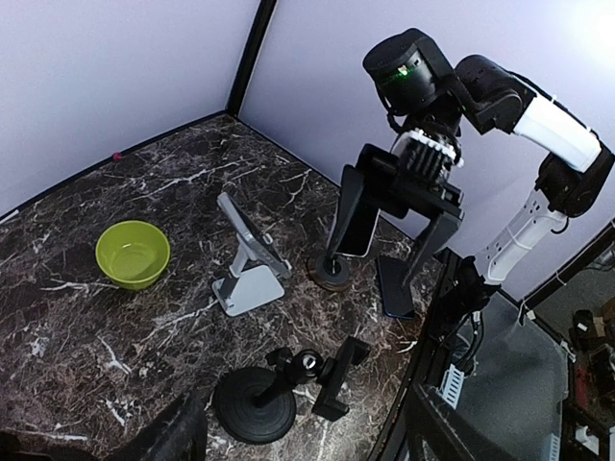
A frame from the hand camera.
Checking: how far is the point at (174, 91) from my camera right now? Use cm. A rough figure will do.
68

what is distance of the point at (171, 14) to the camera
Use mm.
520

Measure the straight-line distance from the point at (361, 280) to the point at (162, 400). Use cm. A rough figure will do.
42

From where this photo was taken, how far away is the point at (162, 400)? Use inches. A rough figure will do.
14

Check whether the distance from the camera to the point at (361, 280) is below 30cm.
no

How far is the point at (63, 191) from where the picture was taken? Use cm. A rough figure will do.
51

